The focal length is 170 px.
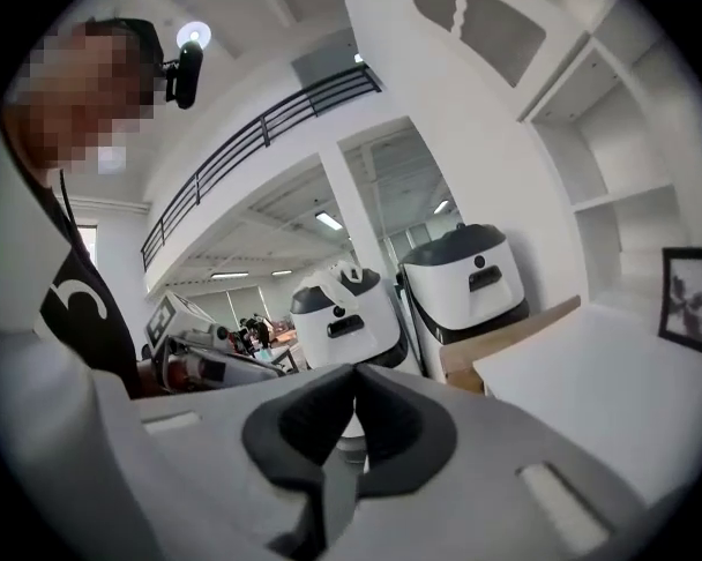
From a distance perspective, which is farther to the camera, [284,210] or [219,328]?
[284,210]

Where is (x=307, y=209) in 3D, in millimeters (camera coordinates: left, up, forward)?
(850, 1385, 3220)

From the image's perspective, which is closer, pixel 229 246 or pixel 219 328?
pixel 219 328

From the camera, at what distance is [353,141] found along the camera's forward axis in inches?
62.36

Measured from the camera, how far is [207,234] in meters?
2.178

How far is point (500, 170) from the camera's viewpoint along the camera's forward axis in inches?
25.28

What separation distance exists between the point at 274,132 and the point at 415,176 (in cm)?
273.0

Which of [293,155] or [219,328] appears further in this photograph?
[293,155]

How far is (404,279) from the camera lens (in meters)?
1.033

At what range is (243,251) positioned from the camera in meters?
3.832

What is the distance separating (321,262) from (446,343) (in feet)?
18.714

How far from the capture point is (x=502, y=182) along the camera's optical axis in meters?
0.669

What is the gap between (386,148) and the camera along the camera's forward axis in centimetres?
218.8

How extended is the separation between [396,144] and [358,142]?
36.81 inches

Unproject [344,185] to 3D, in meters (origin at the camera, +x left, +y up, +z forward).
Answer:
(0.065, 0.919, 1.557)

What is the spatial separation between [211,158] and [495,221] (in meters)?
3.963

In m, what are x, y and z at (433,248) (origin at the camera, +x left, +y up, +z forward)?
(-0.371, 0.143, 0.733)

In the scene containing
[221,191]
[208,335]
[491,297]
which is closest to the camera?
[208,335]

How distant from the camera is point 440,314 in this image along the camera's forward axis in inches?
28.56

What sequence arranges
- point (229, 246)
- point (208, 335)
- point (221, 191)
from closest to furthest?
point (208, 335)
point (221, 191)
point (229, 246)

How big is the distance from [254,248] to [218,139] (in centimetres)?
249.7

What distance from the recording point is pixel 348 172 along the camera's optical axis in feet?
5.033

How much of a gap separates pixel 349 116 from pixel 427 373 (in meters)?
2.407
